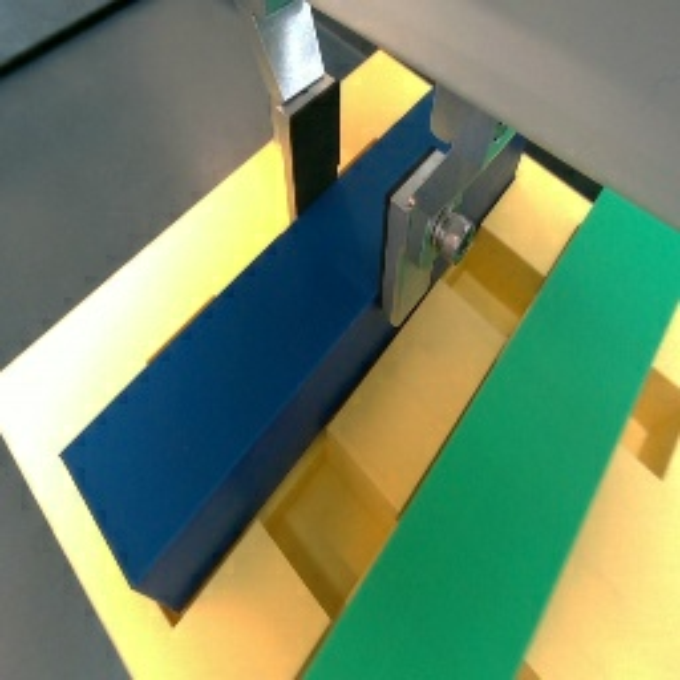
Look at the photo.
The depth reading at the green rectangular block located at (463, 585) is 4.0 inches.
